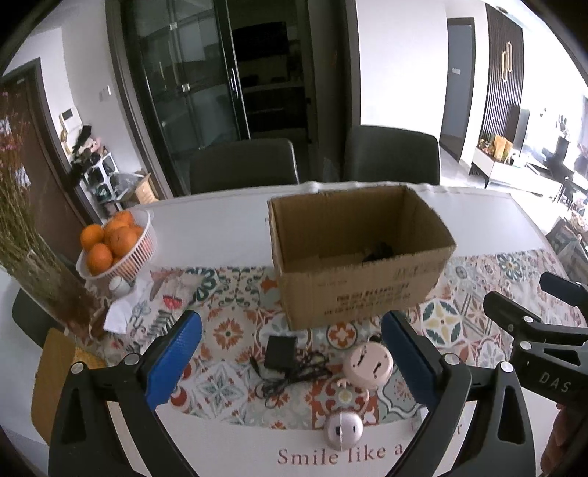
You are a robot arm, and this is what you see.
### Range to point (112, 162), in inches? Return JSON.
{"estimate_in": 51.6}

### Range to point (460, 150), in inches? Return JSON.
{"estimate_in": 88.5}

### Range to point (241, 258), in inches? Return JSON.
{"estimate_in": 18.3}

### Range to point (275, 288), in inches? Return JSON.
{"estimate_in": 16.0}

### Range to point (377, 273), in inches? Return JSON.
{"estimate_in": 9.7}

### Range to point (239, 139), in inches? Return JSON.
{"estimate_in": 55.9}

